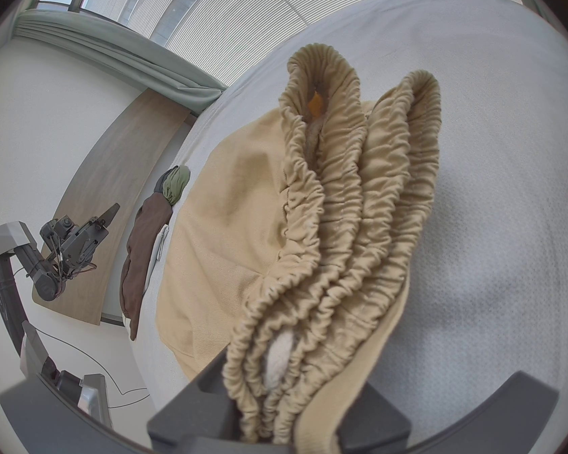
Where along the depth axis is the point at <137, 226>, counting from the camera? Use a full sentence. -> The point at <137, 226> has a depth from the camera of 0.438 meters.
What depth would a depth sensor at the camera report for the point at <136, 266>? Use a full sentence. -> The photo places the point at <136, 266> at a depth of 0.361 meters.
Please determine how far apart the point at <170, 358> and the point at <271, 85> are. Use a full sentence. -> Between the point at <170, 358> and the point at <271, 85>, the distance is 0.482 meters.
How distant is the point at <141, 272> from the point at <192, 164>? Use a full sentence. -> Going straight from the point at <192, 164> to the point at <141, 272> covers 0.323 meters.
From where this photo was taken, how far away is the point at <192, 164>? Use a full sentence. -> Along the camera's viewing axis, the point at <192, 164> is 0.448 meters out.
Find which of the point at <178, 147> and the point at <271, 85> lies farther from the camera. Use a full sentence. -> Of the point at <178, 147> and the point at <271, 85>, the more distant from the viewpoint is the point at <178, 147>.
